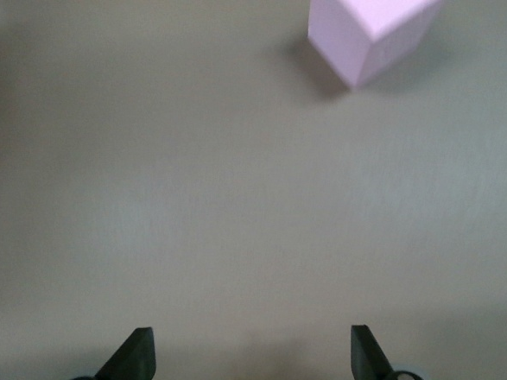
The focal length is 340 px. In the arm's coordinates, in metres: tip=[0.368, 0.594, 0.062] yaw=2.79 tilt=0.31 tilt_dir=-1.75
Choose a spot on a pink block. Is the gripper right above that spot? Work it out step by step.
Pink block: at (362, 36)
Where the gripper would land: (265, 313)
Error right in the image ≈ 0.064 m
Error up in the image ≈ 0.167 m
Image right, in the arm's axes = (cos(yaw), sin(yaw)) = (cos(2.79), sin(2.79)) = (-0.939, 0.344)
Image up, in the arm's axes = (-sin(yaw), cos(yaw)) = (-0.344, -0.939)
Move = error right × image right + error up × image up = 0.064 × (-0.939, 0.344) + 0.167 × (-0.344, -0.939) = (-0.118, -0.135) m
Goal = tip + move = (0.368, 0.594) + (-0.118, -0.135) = (0.250, 0.459) m
Length of the move = √((-0.118)² + (-0.135)²) = 0.179 m
Lined up (within 0.02 m)? 0.179 ≥ 0.02, so no
